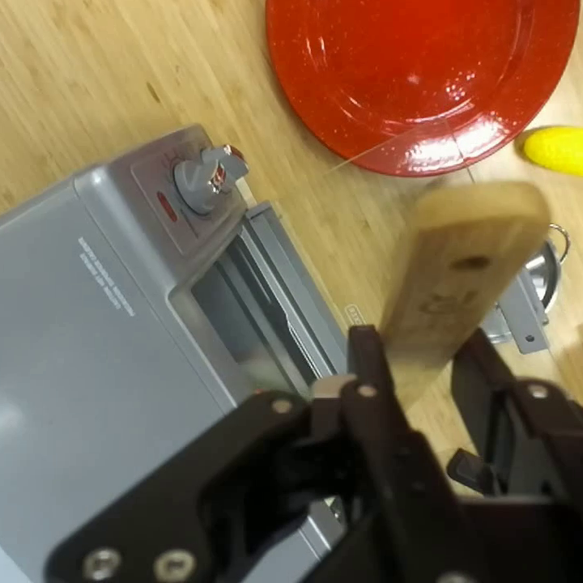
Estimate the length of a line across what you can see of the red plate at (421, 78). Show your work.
True span ~ 23.3 cm
Edges: (282, 87), (554, 87)
Span in pixels = 554 - 282 = 272 px
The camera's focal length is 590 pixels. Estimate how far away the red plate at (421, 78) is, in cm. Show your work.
Depth = focal length * true span / span in pixels = 590 * 23.3 / 272 = 50.5 cm
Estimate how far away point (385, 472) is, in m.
0.093
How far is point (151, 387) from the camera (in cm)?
34.1
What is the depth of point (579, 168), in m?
0.521
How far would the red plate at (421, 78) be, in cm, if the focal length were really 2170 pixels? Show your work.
Depth = focal length * true span / span in pixels = 2170 * 23.3 / 272 = 185.9 cm
